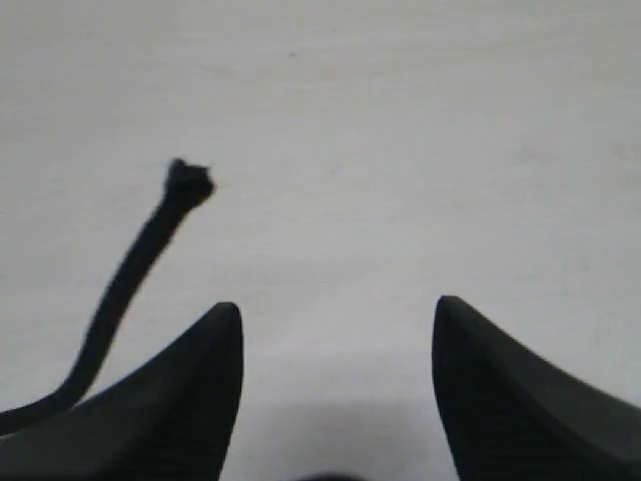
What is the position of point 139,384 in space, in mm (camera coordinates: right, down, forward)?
(-28, 26, 79)

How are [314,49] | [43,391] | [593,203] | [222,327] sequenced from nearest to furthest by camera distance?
[222,327]
[43,391]
[593,203]
[314,49]

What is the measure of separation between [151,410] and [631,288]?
0.684 ft

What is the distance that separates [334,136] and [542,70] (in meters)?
0.11

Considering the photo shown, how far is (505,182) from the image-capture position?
0.23m

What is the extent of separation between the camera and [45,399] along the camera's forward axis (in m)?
0.19

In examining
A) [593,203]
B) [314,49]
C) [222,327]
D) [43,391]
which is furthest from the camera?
[314,49]

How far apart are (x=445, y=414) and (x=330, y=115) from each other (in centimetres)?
16.6

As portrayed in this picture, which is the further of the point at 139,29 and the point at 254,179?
the point at 139,29

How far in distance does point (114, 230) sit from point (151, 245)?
0.061 ft

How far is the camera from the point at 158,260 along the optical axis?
8.47 inches

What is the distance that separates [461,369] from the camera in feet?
0.32

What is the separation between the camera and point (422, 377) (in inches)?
7.70

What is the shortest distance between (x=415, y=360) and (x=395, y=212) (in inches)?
2.54

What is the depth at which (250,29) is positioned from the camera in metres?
0.27

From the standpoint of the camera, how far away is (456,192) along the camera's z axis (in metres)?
0.23

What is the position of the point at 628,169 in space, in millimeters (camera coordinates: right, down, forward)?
(143, -23, 231)

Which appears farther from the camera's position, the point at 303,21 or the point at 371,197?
the point at 303,21

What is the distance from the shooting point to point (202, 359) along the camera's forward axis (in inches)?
3.47

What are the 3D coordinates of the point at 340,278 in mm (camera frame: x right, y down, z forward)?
(9, 25, 211)

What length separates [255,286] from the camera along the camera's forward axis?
21.0cm

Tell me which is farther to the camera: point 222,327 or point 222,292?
point 222,292

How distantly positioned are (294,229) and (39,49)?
0.17 meters
